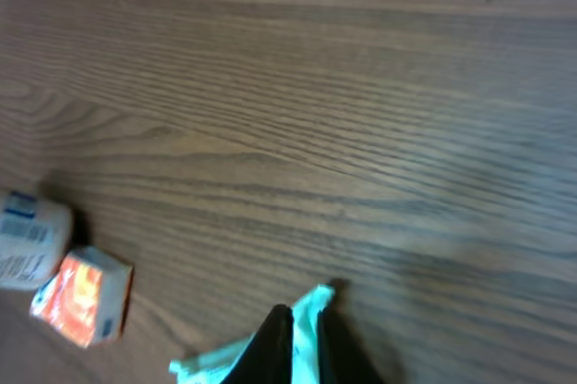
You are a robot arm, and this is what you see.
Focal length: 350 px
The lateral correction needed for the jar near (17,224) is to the left.
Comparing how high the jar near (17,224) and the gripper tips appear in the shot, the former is higher.
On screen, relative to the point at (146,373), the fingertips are higher.
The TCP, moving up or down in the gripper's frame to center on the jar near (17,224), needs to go 4.2 centimetres down.
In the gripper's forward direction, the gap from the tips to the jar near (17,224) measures 12.8 centimetres.
